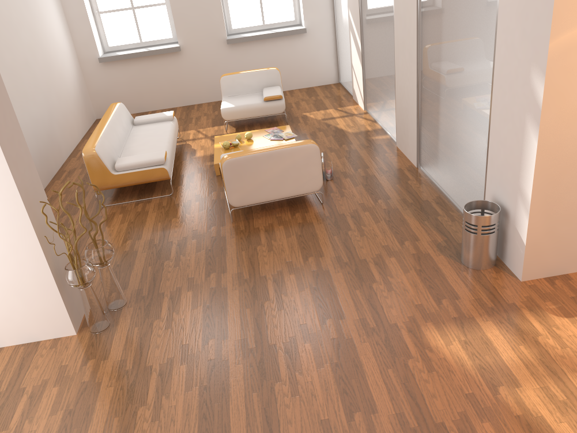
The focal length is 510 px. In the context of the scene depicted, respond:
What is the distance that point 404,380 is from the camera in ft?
9.57

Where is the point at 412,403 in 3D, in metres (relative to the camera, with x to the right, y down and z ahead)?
(0.67, 1.01, 2.77)

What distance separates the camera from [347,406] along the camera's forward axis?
2.80 metres

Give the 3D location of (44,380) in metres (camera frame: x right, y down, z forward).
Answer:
(-1.56, 1.05, 3.26)

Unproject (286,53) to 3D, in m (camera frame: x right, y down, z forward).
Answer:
(-0.03, -2.77, 8.72)

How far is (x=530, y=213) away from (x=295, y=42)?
624cm

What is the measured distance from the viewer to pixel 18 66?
19.8 ft

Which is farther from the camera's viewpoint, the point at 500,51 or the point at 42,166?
the point at 42,166

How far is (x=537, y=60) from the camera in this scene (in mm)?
2960

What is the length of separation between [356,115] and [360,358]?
4.83m

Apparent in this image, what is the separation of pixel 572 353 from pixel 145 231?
365cm

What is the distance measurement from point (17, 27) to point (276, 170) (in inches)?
157

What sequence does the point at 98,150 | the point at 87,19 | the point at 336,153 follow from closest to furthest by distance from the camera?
the point at 98,150 → the point at 336,153 → the point at 87,19

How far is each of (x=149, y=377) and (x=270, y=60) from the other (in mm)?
6680

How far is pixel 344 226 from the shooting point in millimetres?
4546

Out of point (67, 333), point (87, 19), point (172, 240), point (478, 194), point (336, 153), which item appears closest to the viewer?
point (67, 333)

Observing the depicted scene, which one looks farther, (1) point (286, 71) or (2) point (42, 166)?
(1) point (286, 71)

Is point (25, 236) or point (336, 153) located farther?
point (336, 153)

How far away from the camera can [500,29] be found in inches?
130

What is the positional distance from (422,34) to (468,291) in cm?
250

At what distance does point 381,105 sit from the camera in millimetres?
6556

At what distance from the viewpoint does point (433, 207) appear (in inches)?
184

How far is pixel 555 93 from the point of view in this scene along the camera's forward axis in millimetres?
2965
